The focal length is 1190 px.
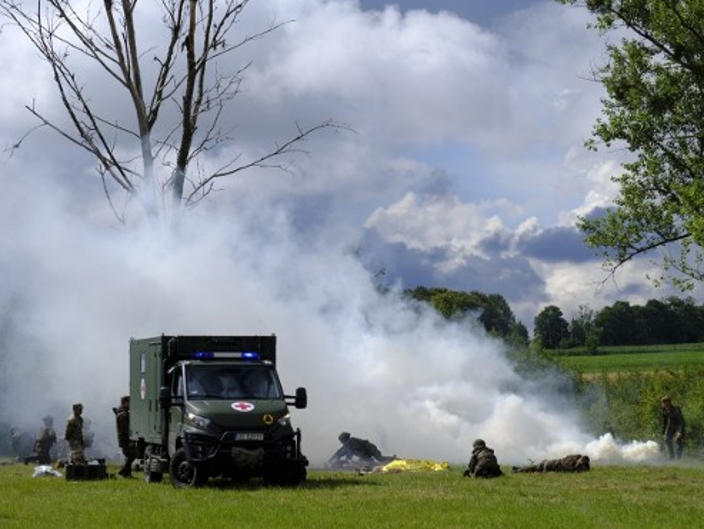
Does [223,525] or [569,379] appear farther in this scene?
[569,379]

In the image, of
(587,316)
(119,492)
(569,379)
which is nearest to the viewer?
(119,492)

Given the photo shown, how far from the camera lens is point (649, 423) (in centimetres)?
3726

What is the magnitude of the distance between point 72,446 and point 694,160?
22181 millimetres

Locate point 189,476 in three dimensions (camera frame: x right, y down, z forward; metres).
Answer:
(-3.17, 4.14, 23.23)

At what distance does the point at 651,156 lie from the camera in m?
39.4

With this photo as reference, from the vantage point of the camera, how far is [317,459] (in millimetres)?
34277

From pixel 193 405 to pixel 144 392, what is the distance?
3.09 meters

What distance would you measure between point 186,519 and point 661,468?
14549mm

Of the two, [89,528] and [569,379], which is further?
[569,379]

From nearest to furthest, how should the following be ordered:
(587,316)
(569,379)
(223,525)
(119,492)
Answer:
(223,525) < (119,492) < (569,379) < (587,316)

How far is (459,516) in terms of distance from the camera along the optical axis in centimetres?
1762

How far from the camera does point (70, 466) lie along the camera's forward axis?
25.8m

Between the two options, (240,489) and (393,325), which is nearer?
(240,489)

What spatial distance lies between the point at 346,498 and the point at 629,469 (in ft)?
32.1

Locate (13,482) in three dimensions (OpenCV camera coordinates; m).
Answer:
(-7.10, 4.57, 25.10)

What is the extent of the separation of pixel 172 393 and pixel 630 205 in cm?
2058

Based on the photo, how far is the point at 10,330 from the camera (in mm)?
44438

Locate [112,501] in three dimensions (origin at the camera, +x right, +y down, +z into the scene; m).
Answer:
(-4.14, 4.08, 20.60)

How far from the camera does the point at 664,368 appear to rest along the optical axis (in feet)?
136

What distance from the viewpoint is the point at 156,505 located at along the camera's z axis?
1988 cm

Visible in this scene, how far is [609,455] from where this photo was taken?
32.8 metres

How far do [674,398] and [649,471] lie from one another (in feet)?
35.6
